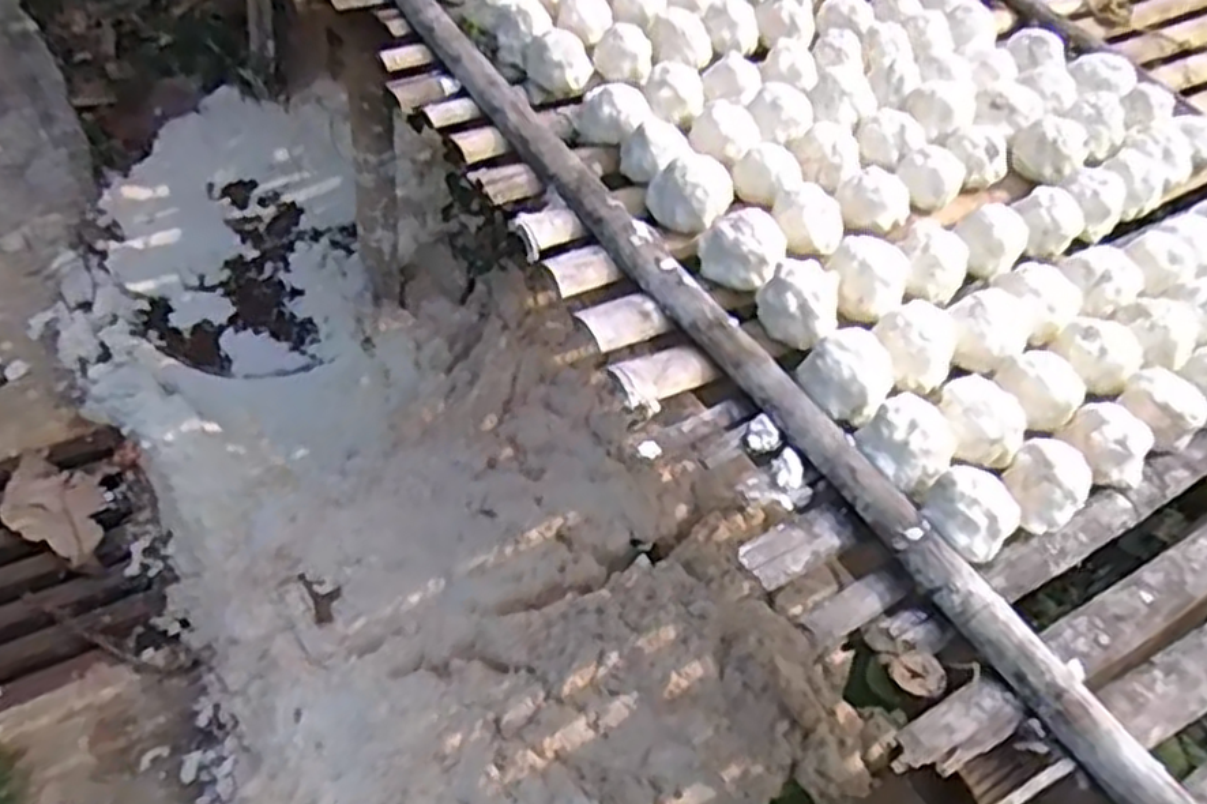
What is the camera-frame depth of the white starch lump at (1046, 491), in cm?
79.0
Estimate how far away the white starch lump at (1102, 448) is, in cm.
82.8
